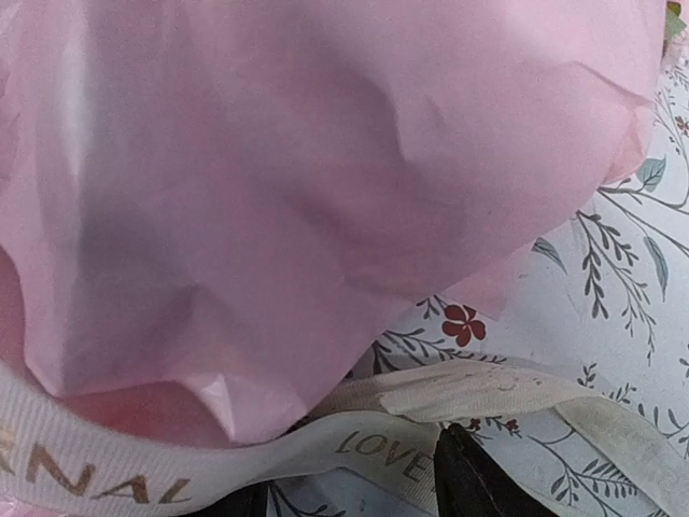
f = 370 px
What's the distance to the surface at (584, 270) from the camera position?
It's 113 mm away.
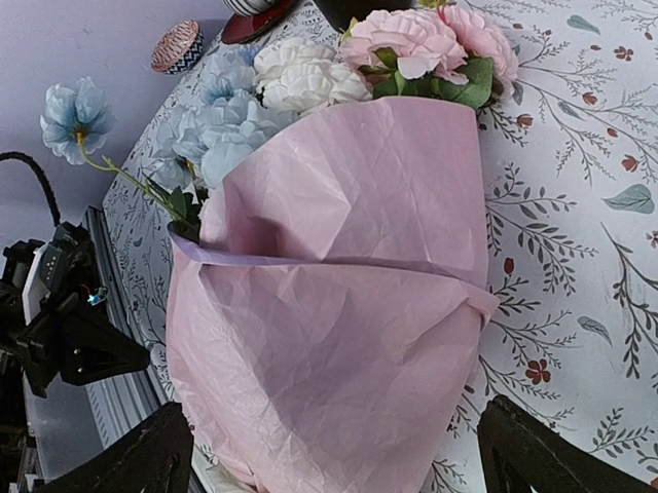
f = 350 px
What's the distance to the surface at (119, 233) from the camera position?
It's 470 mm away.
